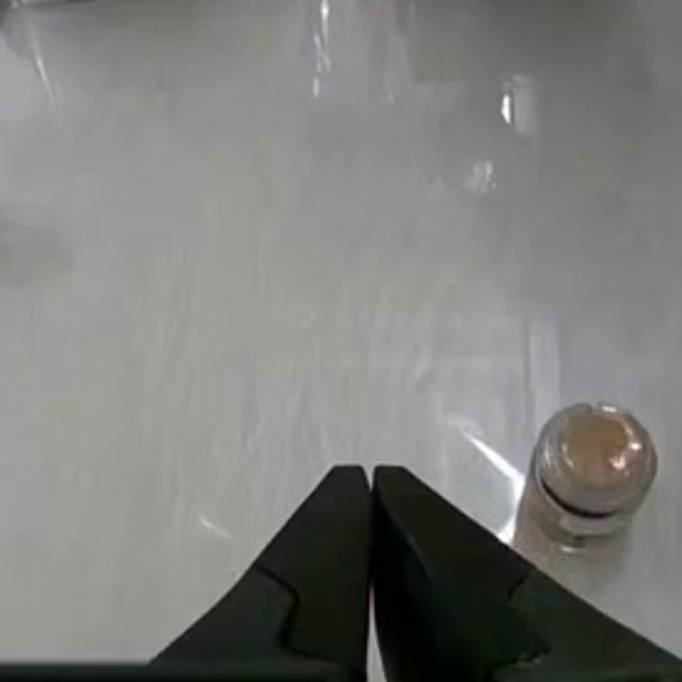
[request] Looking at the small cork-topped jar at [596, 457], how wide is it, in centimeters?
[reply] 3.7
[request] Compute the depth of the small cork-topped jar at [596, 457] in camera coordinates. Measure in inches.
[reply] 10.3
